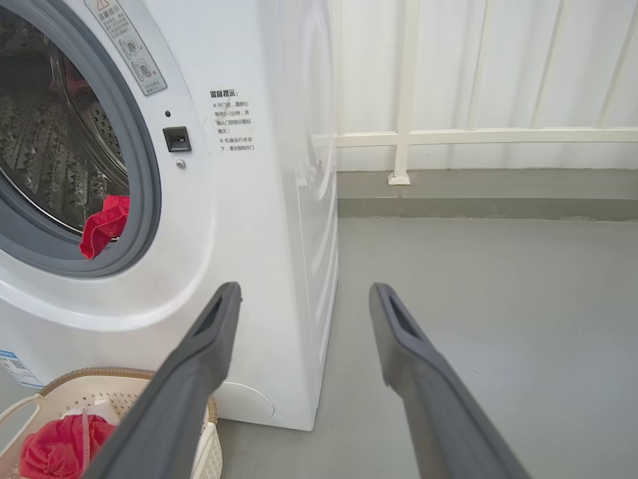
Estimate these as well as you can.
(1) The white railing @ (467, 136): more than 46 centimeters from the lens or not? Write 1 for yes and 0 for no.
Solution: 1
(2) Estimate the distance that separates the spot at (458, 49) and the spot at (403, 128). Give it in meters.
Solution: 0.247 meters
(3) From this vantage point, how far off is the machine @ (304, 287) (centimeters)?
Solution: 34.7 centimeters
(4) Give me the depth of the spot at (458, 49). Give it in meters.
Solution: 0.900 meters
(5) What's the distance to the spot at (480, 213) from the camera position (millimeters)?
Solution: 974 millimeters
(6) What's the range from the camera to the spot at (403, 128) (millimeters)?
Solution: 957 millimeters
